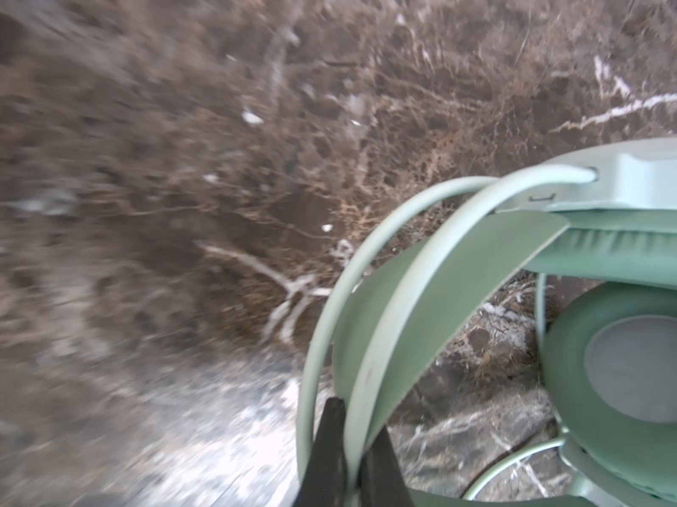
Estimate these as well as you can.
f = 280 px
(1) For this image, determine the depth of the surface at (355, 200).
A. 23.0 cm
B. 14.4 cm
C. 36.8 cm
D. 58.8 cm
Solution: B.
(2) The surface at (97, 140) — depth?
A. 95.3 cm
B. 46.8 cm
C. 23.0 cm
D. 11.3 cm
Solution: D.
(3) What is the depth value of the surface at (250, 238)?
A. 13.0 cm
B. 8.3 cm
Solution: A.
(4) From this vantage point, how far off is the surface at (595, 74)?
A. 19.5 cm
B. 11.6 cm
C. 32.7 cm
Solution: A.
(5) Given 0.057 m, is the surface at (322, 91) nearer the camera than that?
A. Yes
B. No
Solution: B.
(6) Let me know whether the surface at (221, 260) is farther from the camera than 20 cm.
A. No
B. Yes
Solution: A.
